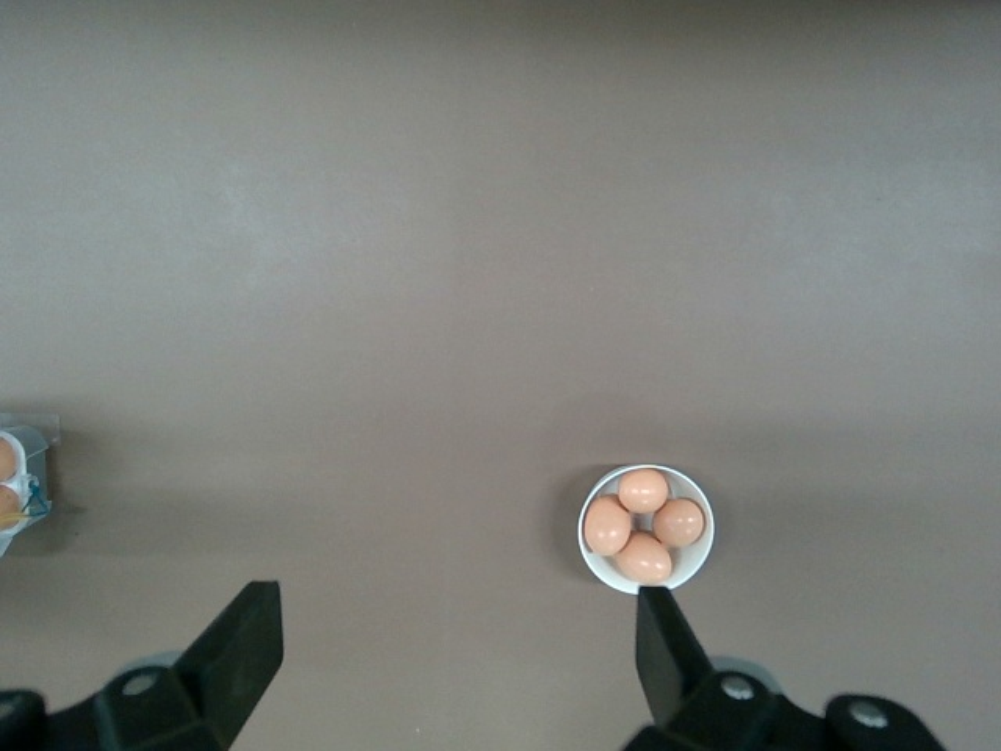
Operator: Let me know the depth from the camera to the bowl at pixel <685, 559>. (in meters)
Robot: Approx. 0.540 m.
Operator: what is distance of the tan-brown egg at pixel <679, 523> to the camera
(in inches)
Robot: Approx. 20.7 in.
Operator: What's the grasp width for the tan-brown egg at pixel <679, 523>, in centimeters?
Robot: Approx. 4.4 cm.
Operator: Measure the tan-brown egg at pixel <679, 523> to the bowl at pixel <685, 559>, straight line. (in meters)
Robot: Approx. 0.040 m.
